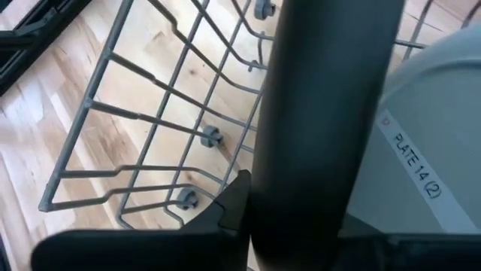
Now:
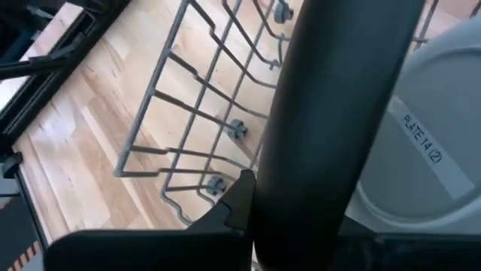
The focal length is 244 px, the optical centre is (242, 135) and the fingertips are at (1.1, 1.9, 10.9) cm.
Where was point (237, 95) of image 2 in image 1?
[211, 100]
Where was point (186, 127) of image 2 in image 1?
[147, 138]
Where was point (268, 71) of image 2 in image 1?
[247, 72]
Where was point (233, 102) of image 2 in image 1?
[205, 107]
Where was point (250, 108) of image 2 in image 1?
[226, 114]
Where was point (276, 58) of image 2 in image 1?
[255, 59]
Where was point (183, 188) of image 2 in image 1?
[145, 207]
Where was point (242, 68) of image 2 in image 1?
[215, 70]
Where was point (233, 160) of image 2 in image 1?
[206, 171]
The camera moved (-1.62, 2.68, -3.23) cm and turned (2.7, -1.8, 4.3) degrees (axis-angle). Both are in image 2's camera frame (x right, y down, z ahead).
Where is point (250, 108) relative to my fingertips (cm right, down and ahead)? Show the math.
In image 1: (226, 114)
Lens distortion: small
Without the rotation = (226, 114) rotated by (-2.7, 1.8, -4.3) degrees = (233, 127)
Disparity in y = 127 − 108 = 19 px
Pixels from centre = 127 − 135 = -8 px
Depth = (focal length × move down − pixels from centre × move ahead) ÷ disparity = (244 × 2.68 − (-8) × (-3.23)) ÷ 19 = (653.92 − 25.84) ÷ 19 = 628.08 ÷ 19 = 33.1 cm
Right of the camera = (x − centre x) × depth ÷ focal length = (250 − 242) × 33.1 ÷ 244 = 1.1 cm
Down from the camera = (y − centre y) × depth ÷ focal length = (108 − 135) × 33.1 ÷ 244 = -3.7 cm
Offset = (right, down, depth) − fingertips = (1.1, -3.7, 33.1) − (1.1, 1.9, 10.9) = (0.0, -5.6, 22.2) cm
Is that point where the fingertips would close? no
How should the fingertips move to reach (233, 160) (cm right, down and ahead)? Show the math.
In image 1: (206, 171)
Lens distortion: small
Without the rotation = (206, 171) rotated by (-2.7, 1.8, -4.3) degrees = (217, 185)
Disparity in y = 185 − 160 = 25 px
Pixels from centre = 185 − 135 = 50 px
Depth = (focal length × move down − pixels from centre × move ahead) ÷ disparity = (244 × 2.68 − 50 × (-3.23)) ÷ 25 = (653.92 − (-161.5)) ÷ 25 = 815.42 ÷ 25 = 32.6 cm
Right of the camera = (x − centre x) × depth ÷ focal length = (233 − 242) × 32.6 ÷ 244 = -1.2 cm
Down from the camera = (y − centre y) × depth ÷ focal length = (160 − 135) × 32.6 ÷ 244 = 3.3 cm
Offset = (right, down, depth) − fingertips = (-1.2, 3.3, 32.6) − (1.1, 1.9, 10.9) = (-2.3, 1.4, 21.7) cm
Is that point where the fingertips would close? no
